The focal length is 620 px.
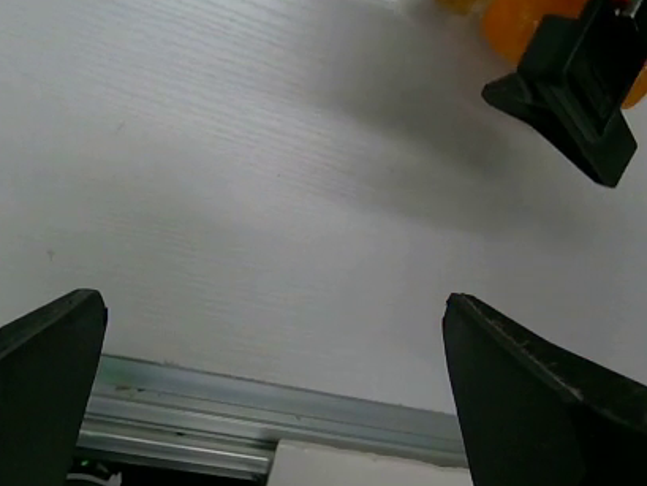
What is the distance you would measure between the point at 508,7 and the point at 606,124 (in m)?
0.108

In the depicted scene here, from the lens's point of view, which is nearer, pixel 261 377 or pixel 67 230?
pixel 67 230

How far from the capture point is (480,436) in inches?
4.79

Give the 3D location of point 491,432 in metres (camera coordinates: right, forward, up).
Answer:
(0.031, 0.115, -0.035)

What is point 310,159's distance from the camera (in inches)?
13.07

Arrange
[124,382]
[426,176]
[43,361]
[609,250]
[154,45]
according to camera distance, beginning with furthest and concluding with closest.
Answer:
[609,250] > [426,176] > [124,382] > [154,45] > [43,361]

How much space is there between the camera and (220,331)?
13.16 inches

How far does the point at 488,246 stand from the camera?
36.7 cm

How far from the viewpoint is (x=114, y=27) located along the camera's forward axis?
29.7 cm

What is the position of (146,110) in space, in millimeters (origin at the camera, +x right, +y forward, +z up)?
(-89, 306, 67)

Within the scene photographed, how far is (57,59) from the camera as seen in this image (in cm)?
29.2

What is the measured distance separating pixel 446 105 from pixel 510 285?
0.373ft

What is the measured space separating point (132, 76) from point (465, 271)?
0.213m

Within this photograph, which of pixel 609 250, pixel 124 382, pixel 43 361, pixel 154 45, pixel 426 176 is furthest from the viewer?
pixel 609 250

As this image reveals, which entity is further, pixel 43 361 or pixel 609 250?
pixel 609 250

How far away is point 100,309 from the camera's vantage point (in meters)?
0.149

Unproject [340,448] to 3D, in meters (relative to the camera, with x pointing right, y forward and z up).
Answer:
(0.010, 0.360, -0.119)

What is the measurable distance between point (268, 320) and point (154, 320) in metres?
0.061

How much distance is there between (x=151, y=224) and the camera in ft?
1.036

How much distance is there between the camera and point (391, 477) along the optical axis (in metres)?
0.368

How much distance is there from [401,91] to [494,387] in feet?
0.820

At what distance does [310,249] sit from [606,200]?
185mm
